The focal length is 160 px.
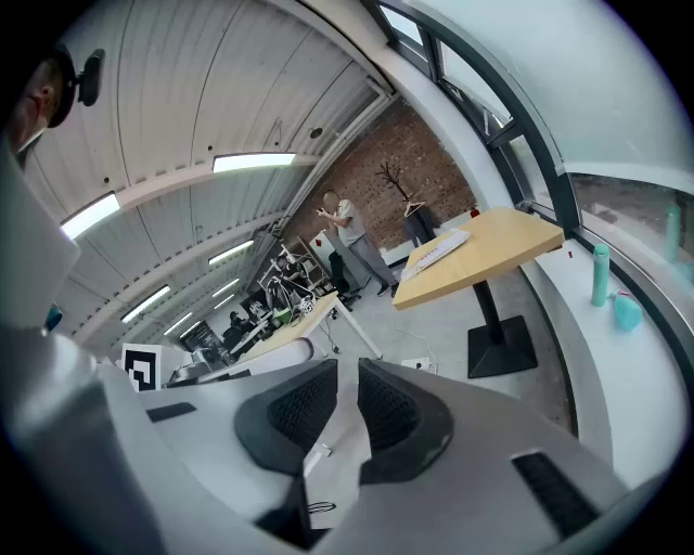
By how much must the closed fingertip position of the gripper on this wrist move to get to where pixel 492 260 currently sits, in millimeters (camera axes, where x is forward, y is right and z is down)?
(305, 453, -114)

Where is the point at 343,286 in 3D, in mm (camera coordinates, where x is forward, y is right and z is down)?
(3178, -110, 128)

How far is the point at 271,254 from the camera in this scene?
17.375 feet

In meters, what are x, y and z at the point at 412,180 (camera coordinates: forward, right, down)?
(2.517, 1.118, -1.752)

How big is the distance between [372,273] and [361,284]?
1146 mm

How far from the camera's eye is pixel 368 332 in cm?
200.1

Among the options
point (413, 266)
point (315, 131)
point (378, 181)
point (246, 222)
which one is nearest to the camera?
point (413, 266)

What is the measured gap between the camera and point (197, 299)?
13.656 feet

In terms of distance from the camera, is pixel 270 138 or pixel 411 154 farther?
pixel 411 154

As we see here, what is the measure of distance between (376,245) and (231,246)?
378.5 cm

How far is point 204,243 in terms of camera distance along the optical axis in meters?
2.752

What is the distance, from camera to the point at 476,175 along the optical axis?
1.249m

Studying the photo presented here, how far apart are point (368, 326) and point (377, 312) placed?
0.908ft

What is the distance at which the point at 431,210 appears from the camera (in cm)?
263.6

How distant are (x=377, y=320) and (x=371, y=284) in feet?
4.762

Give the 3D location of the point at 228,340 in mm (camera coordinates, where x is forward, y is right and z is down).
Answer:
(3521, -3095, 1561)

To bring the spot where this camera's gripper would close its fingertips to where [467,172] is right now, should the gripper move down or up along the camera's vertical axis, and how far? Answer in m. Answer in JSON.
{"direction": "up", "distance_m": 1.366}

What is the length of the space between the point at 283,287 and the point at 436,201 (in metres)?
2.783

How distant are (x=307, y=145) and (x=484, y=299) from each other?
3.476 meters

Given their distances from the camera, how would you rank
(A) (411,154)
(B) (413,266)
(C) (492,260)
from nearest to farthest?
(C) (492,260) < (B) (413,266) < (A) (411,154)

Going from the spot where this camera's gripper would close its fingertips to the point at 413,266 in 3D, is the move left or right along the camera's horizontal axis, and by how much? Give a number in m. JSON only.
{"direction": "right", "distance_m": 0.349}

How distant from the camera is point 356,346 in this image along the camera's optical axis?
1916 mm

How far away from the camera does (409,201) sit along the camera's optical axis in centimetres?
250.7

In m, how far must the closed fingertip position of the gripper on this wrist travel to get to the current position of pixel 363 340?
1.400

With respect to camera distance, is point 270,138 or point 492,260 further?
point 270,138

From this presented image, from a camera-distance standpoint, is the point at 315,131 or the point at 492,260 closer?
the point at 492,260

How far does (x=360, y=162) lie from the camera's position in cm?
275.6
